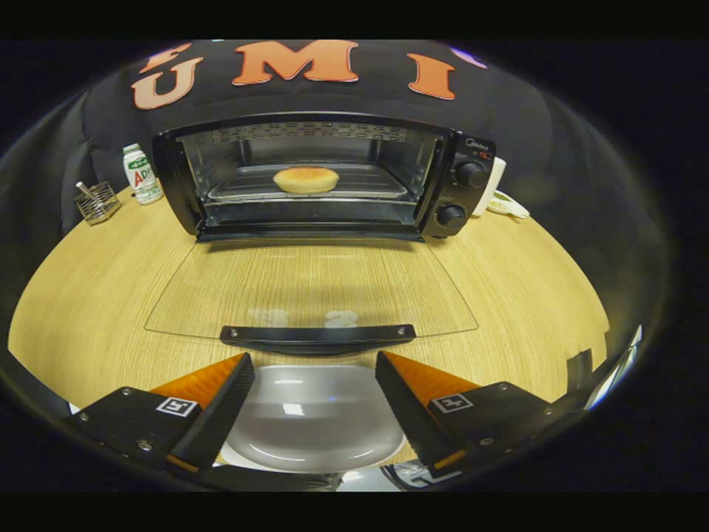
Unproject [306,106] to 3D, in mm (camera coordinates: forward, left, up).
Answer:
(610, 126, 599)

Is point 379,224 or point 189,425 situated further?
point 379,224

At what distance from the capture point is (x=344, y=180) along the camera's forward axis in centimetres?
32.1

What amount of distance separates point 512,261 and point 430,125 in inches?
11.02

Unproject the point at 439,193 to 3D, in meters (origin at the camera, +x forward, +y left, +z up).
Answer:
(0.262, -0.103, 0.097)

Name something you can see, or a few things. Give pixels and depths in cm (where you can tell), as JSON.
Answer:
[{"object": "grey plate", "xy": [314, 428], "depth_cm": 13.5}, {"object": "black toaster oven", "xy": [326, 177], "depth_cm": 24.4}, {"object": "wooden table", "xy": [86, 295]}]

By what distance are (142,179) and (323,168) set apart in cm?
43.2

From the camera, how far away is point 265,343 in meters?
0.157

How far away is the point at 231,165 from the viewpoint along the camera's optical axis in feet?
1.065

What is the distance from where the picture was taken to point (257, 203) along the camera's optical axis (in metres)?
0.259

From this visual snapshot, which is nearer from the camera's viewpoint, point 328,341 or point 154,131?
point 328,341

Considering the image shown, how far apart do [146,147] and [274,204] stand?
0.906 metres

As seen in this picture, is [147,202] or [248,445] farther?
[147,202]

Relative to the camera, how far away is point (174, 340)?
0.170 meters

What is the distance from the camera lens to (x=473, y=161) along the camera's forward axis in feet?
0.717

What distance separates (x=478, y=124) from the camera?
66.3cm

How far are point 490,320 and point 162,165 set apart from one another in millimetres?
413

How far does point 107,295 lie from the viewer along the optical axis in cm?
18.5
